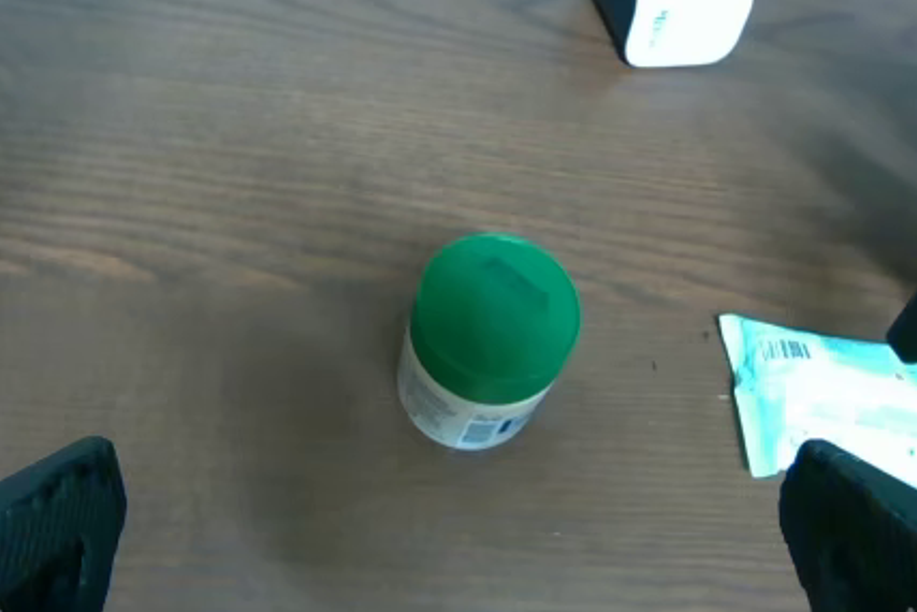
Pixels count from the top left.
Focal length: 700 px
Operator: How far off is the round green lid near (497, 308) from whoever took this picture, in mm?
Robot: Approx. 270mm.
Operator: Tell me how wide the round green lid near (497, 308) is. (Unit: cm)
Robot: Approx. 6.3cm.
